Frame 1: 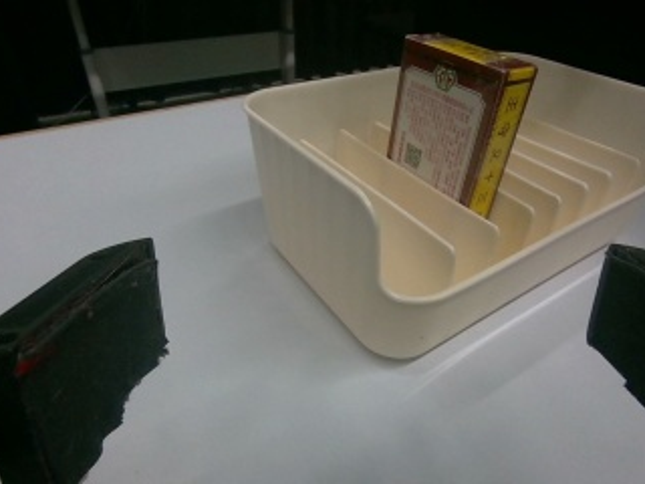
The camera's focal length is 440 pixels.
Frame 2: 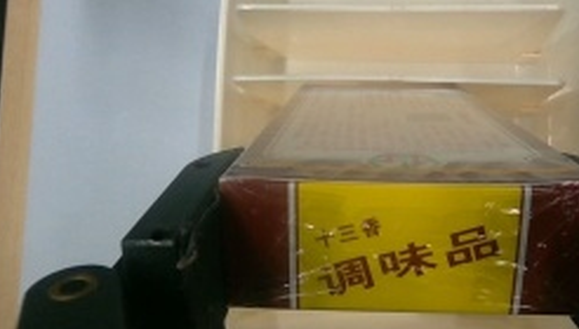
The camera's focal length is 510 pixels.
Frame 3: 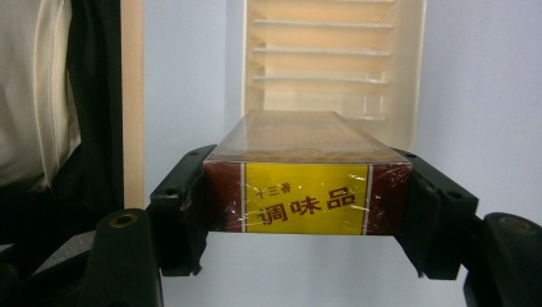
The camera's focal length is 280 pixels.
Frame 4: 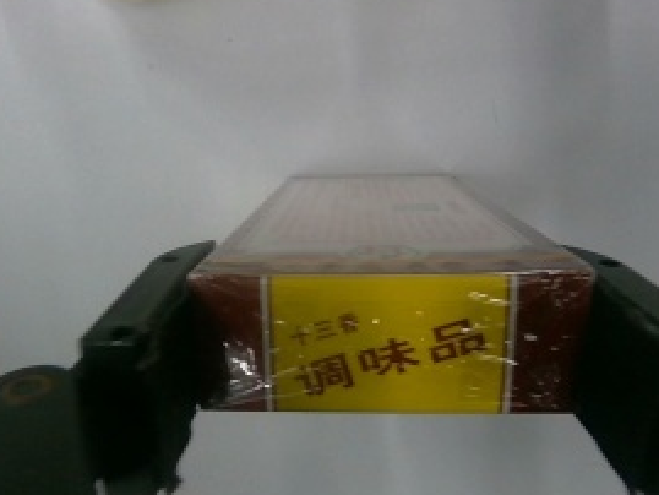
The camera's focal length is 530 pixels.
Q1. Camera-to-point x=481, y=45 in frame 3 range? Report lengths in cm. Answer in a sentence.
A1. The depth is 30.2 cm.

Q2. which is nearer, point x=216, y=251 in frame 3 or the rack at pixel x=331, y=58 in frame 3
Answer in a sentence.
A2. The rack at pixel x=331, y=58 in frame 3 is nearer.

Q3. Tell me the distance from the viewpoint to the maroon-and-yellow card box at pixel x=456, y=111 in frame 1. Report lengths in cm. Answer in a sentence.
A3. I'd say 20.8 cm.

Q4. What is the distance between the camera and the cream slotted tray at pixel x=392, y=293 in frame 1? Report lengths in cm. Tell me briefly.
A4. Roughly 17.4 cm from the viewpoint.

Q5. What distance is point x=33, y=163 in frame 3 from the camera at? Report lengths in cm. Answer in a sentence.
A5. It's roughly 34.3 cm from the lens.

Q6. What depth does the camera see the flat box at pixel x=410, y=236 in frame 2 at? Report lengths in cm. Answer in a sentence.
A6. The camera is 7.8 cm from the flat box at pixel x=410, y=236 in frame 2.

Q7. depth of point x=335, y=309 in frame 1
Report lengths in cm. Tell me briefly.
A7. Roughly 22.4 cm from the viewpoint.

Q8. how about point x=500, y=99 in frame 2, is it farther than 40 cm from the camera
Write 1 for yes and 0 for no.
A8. 0

